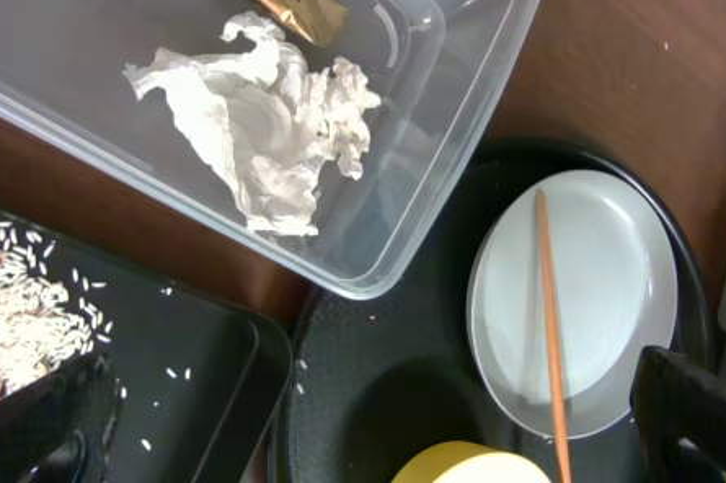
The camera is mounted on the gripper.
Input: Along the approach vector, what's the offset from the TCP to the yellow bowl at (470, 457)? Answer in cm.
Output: About 13.4 centimeters
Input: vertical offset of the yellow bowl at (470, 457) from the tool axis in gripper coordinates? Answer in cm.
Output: 19.8 centimeters down
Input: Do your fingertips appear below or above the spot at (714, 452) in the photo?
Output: Above
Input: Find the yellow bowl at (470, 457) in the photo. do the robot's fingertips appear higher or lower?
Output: Higher
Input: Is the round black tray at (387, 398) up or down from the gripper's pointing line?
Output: Down
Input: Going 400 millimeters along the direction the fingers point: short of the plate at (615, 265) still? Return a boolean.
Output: False
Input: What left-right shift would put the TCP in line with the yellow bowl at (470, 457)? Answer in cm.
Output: 5.3 centimeters to the right
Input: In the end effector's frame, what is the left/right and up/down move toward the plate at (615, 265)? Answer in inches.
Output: 7.1 inches to the right, then 6.2 inches down
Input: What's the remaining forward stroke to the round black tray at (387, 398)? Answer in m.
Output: About 0.169 meters
